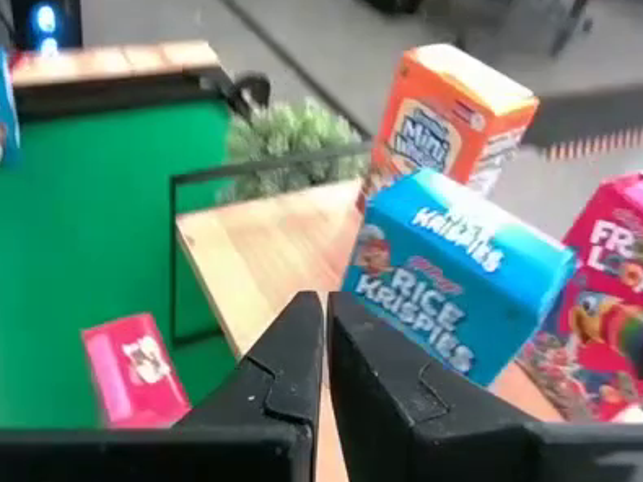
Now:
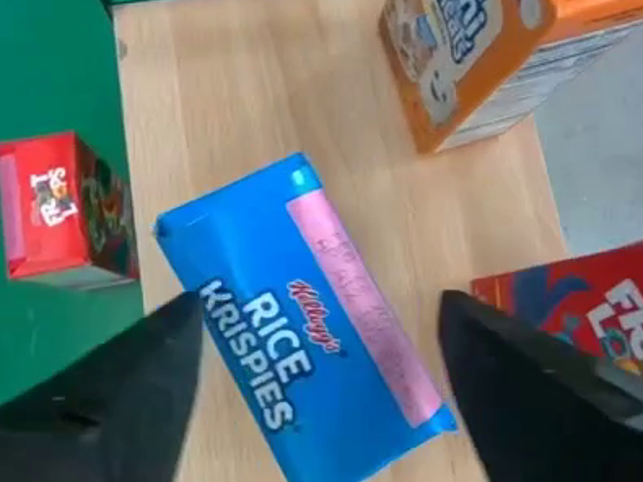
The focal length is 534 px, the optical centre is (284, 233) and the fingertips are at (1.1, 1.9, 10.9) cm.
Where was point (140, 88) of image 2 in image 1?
[213, 261]
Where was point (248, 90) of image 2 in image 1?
[290, 254]
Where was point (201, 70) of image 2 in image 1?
[252, 247]
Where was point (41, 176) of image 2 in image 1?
[132, 345]
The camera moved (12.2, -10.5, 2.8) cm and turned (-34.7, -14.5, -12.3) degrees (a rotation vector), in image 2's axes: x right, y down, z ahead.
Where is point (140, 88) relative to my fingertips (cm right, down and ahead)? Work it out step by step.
Match in image 1: (213, 261)
Lens distortion: small
Corrected for the turn = (213, 261) rotated by (34.7, 14.5, 12.3) degrees = (387, -99)
Shift in x = 387 − 140 = 247 px
Pixels from centre = 387 − 284 = 103 px
Depth = (focal length × move right − pixels from centre × move ahead) / shift = (534 × 12.2 − 103 × 2.8) / 247 = (6514.8 − 288.4) / 247 = 6226.4 / 247 = 25.2 cm
Right of the camera = (x − centre x) × depth / focal length = (140 − 284) × 25.2 / 534 = -6.8 cm
Down from the camera = (y − centre y) × depth / focal length = (88 − 233) × 25.2 / 534 = -6.8 cm
Offset = (right, down, depth) − fingertips = (-6.8, -6.8, 25.2) − (1.1, 1.9, 10.9) = (-7.9, -8.7, 14.3) cm
Would the fingertips close on that exact spot? no
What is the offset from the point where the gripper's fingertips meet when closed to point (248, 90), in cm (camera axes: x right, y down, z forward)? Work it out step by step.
Match in image 1: (290, 254)
Lens distortion: small
Corrected for the turn = (290, 254) rotated by (34.7, 14.5, 12.3) degrees = (482, -94)
Shift in x = 482 − 248 = 234 px
Pixels from centre = 482 − 284 = 198 px
Depth = (focal length × move right − pixels from centre × move ahead) / shift = (534 × 12.2 − 198 × 2.8) / 234 = (6514.8 − 554.4) / 234 = 5960.4 / 234 = 25.5 cm
Right of the camera = (x − centre x) × depth / focal length = (248 − 284) × 25.5 / 534 = -1.7 cm
Down from the camera = (y − centre y) × depth / focal length = (90 − 233) × 25.5 / 534 = -6.8 cm
Offset = (right, down, depth) − fingertips = (-1.7, -6.8, 25.5) − (1.1, 1.9, 10.9) = (-2.8, -8.7, 14.6) cm
Would the fingertips close on that exact spot? no
